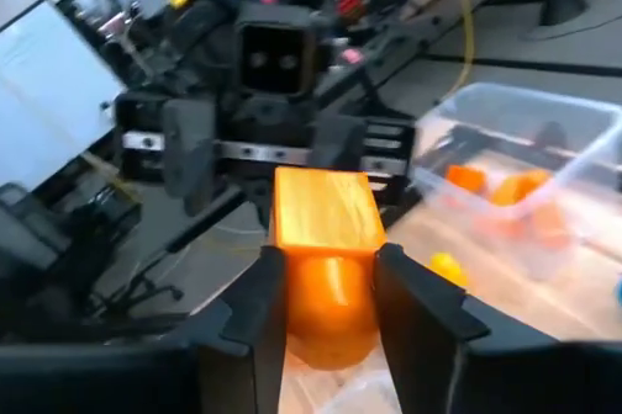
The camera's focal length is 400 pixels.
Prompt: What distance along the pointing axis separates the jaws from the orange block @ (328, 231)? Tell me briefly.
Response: 0.011 m or so.

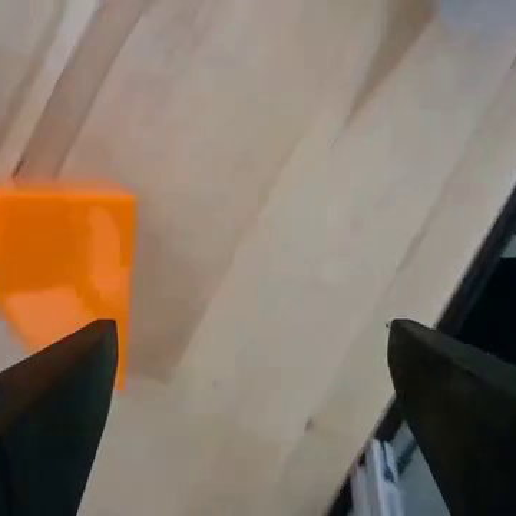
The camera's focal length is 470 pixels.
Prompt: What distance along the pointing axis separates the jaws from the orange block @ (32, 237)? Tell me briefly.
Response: 0.023 m or so.

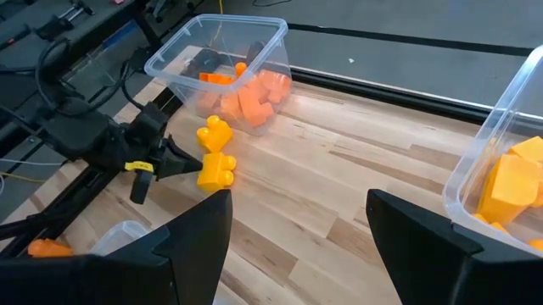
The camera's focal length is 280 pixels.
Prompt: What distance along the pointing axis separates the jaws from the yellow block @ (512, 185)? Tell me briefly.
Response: 0.184 m or so.

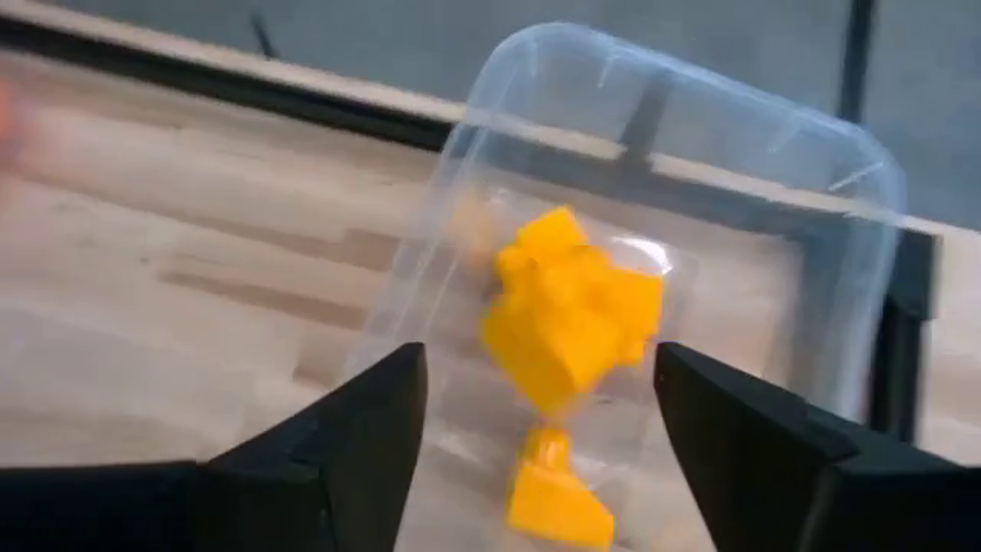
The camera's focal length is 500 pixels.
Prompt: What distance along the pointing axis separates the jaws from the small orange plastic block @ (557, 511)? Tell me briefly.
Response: 0.133 m or so.

